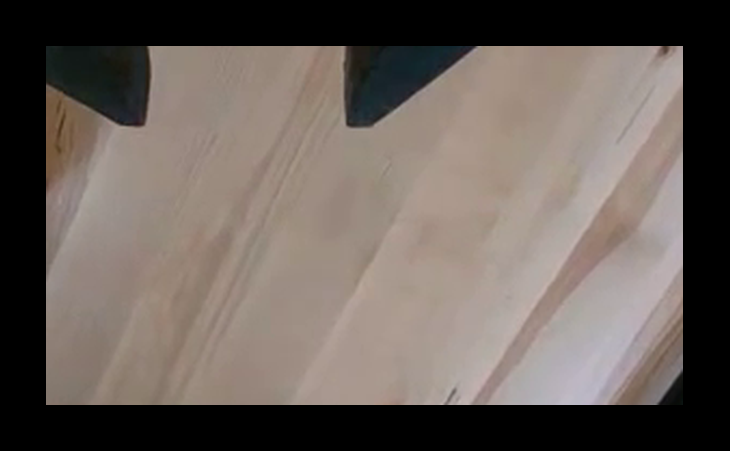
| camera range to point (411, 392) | 0.370 metres |
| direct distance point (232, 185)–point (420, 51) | 0.249 metres |
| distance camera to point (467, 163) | 0.333 metres |
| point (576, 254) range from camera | 0.358 metres |
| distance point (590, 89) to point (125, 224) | 0.224 metres |
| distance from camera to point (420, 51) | 0.078 metres |
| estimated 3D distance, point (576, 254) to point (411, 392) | 0.109 metres |
